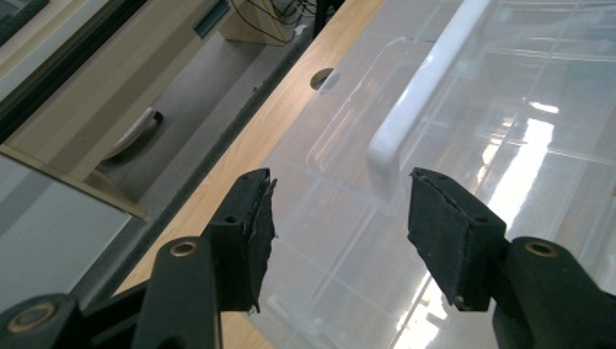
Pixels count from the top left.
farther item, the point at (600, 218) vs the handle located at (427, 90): point at (600, 218)
